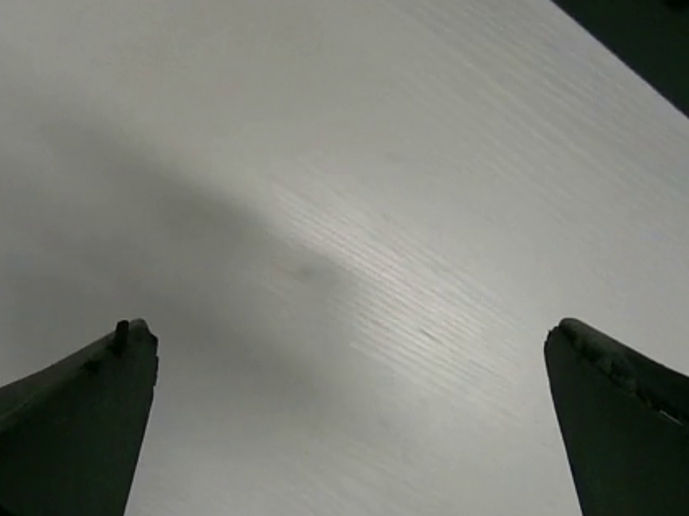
Of the two, the surface at 17,107 and the surface at 590,88, which one is farther back?
[1] the surface at 590,88
[2] the surface at 17,107
1
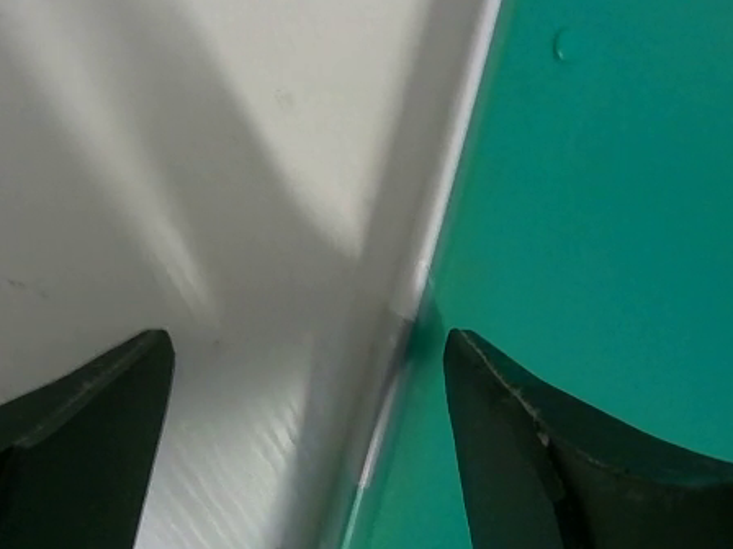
Of the two, the surface at 89,257 and the surface at 630,473, which one is farther back?
[1] the surface at 89,257
[2] the surface at 630,473
1
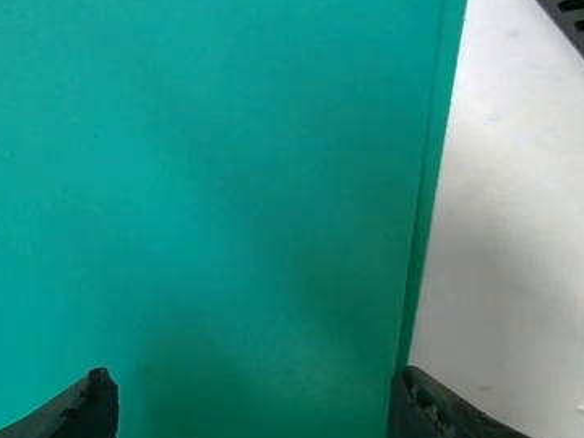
Of the two, the surface at 398,203 and the surface at 39,161, which one is farther back?
[1] the surface at 39,161
[2] the surface at 398,203
1
